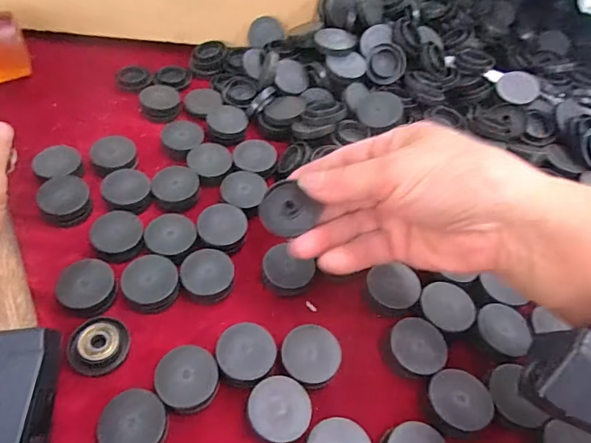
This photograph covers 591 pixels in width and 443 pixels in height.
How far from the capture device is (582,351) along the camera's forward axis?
0.532 ft

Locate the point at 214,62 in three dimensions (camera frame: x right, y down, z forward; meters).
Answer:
(-0.074, -0.145, 0.395)

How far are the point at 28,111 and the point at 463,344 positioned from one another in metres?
0.363

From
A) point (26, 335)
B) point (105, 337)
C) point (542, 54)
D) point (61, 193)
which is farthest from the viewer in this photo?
point (542, 54)

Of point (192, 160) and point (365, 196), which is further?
point (192, 160)

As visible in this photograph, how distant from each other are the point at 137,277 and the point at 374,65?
25.8 centimetres

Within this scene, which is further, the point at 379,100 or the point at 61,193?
the point at 379,100

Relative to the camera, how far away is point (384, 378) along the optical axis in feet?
0.842

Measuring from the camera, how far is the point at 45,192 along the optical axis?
28.0 centimetres

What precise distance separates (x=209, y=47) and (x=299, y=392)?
31.1 centimetres

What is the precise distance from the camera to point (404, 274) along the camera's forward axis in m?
0.281

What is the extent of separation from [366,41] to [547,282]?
0.257 m

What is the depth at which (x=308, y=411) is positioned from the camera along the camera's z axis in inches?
9.00

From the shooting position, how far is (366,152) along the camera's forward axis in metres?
0.244

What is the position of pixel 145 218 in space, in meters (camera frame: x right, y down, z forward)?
(-0.100, -0.002, 0.287)

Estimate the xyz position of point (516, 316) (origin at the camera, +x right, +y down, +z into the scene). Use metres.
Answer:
(0.133, 0.058, 0.277)

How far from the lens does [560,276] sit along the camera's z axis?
195mm

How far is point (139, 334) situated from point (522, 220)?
0.204 metres

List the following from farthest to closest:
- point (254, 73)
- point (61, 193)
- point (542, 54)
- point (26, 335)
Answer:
point (542, 54), point (254, 73), point (61, 193), point (26, 335)

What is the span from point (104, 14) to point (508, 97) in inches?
14.35

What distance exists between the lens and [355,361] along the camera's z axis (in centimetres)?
26.1

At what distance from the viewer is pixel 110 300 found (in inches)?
9.92

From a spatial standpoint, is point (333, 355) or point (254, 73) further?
point (254, 73)
